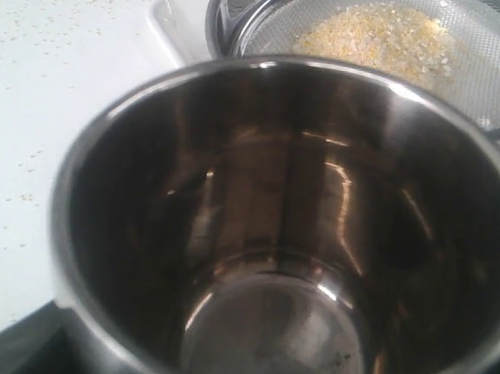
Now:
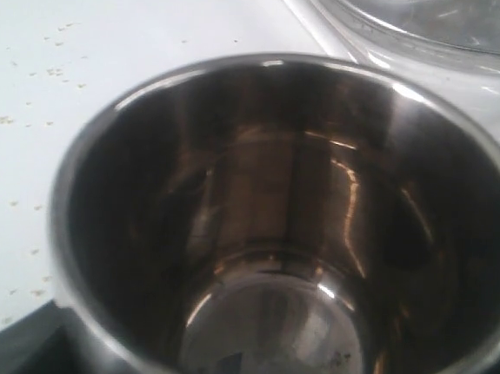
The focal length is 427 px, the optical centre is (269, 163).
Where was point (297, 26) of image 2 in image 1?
hidden
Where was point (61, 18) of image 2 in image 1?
[33, 146]
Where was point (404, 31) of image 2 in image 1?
hidden
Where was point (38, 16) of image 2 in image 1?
[14, 145]
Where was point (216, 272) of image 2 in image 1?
moved
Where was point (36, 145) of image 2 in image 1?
[11, 266]
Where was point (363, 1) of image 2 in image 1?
hidden
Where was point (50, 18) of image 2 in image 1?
[24, 147]
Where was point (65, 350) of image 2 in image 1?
on the gripper
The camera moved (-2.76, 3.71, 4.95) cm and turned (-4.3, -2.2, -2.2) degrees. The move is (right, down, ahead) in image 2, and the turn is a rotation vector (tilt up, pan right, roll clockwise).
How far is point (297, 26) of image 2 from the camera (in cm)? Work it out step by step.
Same point in image 1: hidden, so can't triangulate
Depth by eye: about 20.6 cm
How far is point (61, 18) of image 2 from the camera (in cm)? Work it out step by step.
Same point in image 1: (33, 146)
Lens distortion: small
With the camera's turn undone = (33, 146) rotated by (4.3, 2.2, 2.2) degrees = (54, 106)
Disparity in y = 106 - 18 = 88 px
Pixels from centre = 106 - 163 = -57 px
Depth = (focal length * move down - pixels from centre * move ahead) / disparity = (427 * 3.71 - (-57) * 4.95) / 88 = (1584.17 - (-282.15)) / 88 = 1866.32 / 88 = 21.2 cm
